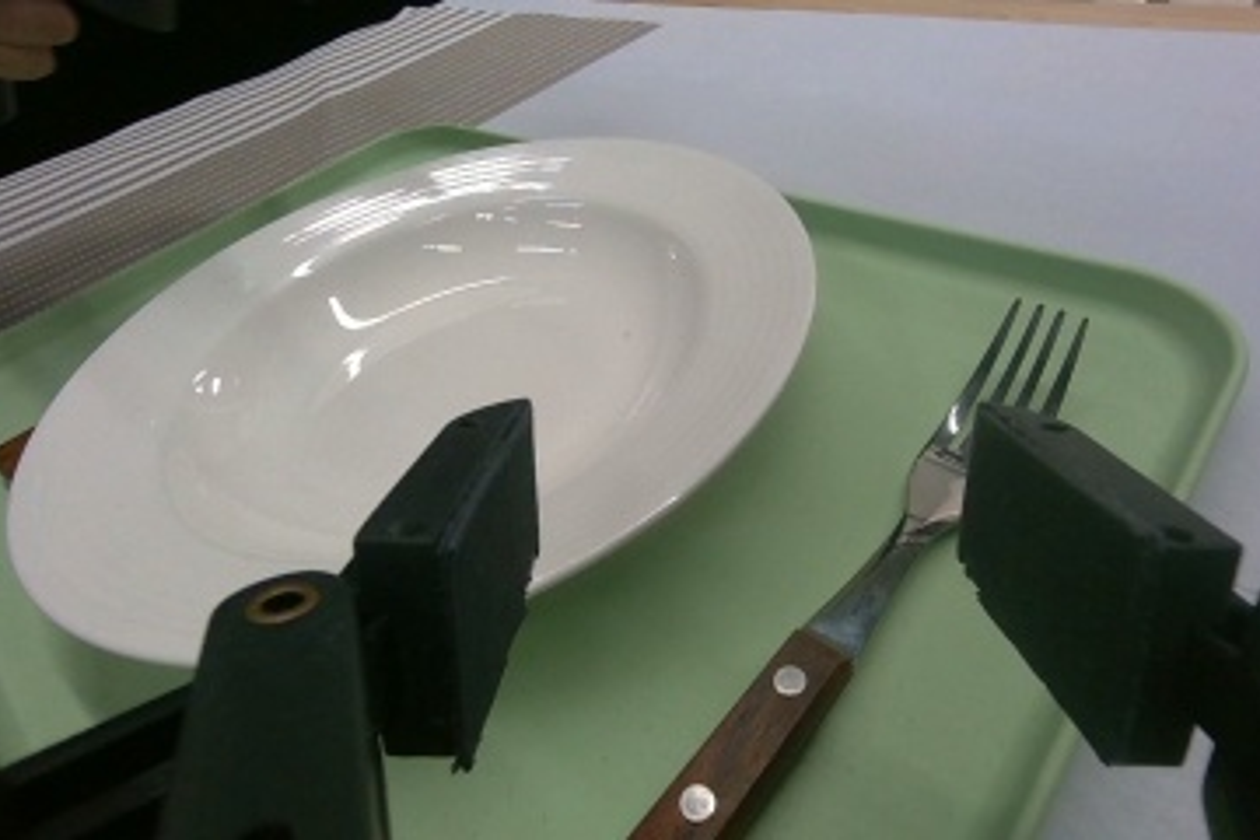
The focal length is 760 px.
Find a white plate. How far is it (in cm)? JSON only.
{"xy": [575, 274], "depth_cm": 25.6}
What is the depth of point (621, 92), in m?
0.412
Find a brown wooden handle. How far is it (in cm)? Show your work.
Pixel: (712, 803)
Endpoints: (718, 729), (781, 780)
Size in the image = sqrt((781 - 718)^2 + (780 - 729)^2) = 81 px
Physical size ≈ 1.4 cm
Depth = focal length * physical size / size in the image = 760 * 1.4 / 81 = 13.1 cm
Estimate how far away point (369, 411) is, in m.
0.231
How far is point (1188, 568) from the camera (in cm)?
6.6
